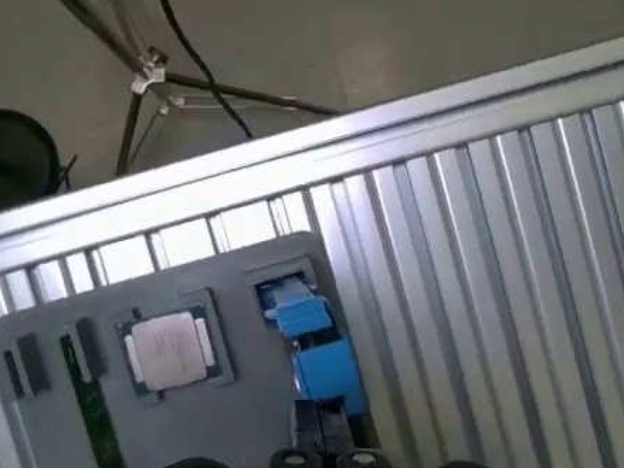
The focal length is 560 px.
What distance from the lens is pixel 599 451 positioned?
0.360 m

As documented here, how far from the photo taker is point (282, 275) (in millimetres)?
325

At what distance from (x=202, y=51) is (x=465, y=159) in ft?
2.941

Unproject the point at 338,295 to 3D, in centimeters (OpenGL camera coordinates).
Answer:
(1.6, -3.8, -34.0)

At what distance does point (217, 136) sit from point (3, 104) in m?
0.450

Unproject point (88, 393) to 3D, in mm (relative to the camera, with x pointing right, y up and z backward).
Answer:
(-130, -93, -313)

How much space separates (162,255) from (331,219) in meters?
0.107

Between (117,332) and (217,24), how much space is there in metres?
0.944

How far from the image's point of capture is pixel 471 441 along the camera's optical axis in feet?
1.162

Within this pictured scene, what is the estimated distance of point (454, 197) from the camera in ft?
1.151

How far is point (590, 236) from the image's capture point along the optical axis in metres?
0.358

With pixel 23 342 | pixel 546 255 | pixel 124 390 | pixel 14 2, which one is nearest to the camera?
pixel 23 342

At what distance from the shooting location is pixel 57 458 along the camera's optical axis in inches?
12.97

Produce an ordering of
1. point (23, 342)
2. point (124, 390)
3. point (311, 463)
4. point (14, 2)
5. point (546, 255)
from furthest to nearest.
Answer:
1. point (14, 2)
2. point (546, 255)
3. point (124, 390)
4. point (23, 342)
5. point (311, 463)

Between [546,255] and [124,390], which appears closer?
[124,390]

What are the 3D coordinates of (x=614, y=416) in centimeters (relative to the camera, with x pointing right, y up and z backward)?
(19.0, -11.5, -36.0)

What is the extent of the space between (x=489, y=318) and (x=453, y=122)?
0.406 ft

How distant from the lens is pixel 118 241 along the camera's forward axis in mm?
337

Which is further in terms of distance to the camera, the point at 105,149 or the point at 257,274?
the point at 105,149

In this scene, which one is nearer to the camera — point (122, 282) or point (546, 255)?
point (122, 282)

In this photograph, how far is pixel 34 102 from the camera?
3.614ft

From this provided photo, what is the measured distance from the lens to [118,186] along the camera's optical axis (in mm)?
335

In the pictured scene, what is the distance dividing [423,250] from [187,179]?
152mm
